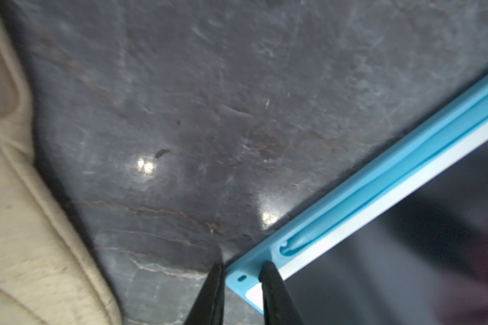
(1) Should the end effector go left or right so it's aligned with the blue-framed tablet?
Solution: Right.
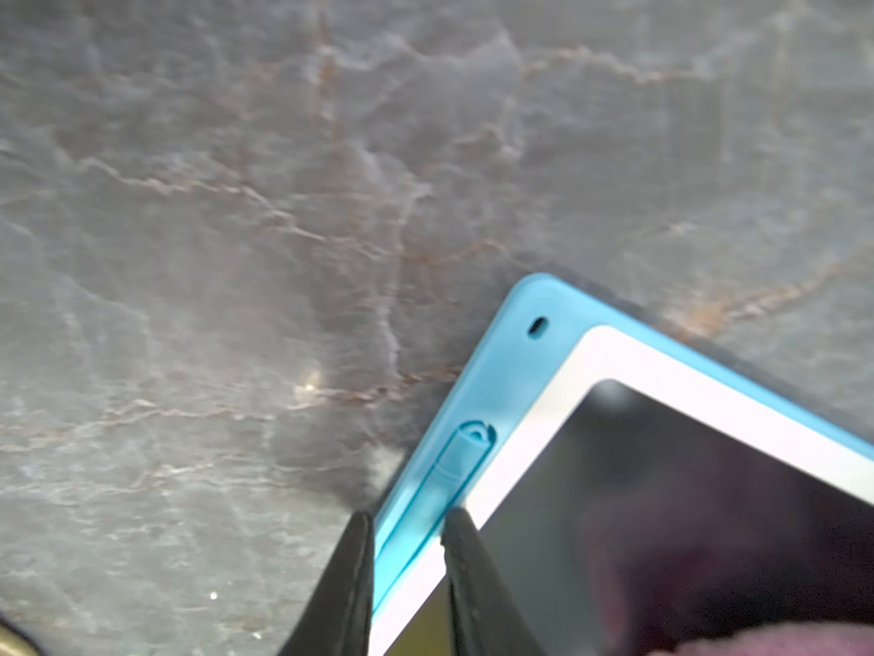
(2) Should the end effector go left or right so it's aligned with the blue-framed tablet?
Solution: Right.
